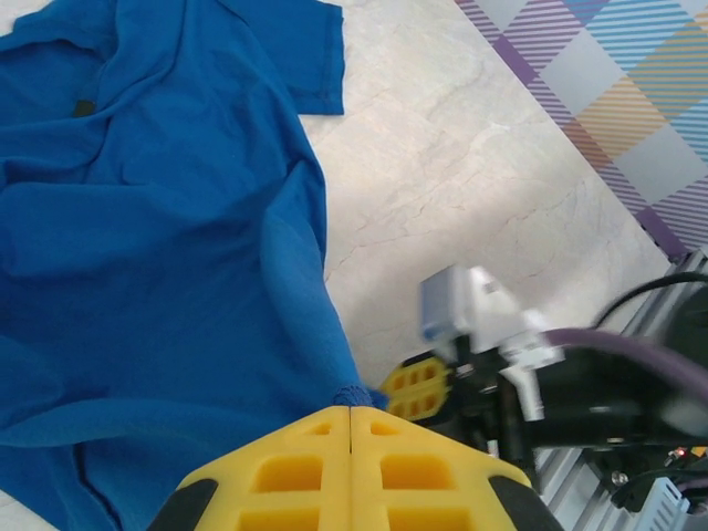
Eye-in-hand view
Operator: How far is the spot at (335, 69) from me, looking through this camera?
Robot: Roughly 48.3 cm.
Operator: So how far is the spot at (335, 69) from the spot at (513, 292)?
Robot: Around 31.3 cm, point to point.
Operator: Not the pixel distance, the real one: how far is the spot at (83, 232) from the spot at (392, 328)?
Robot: Just about 25.7 cm.
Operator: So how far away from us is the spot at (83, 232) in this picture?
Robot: It's roughly 31.6 cm from the lens.
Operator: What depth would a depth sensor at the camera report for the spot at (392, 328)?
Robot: 38.9 cm from the camera.
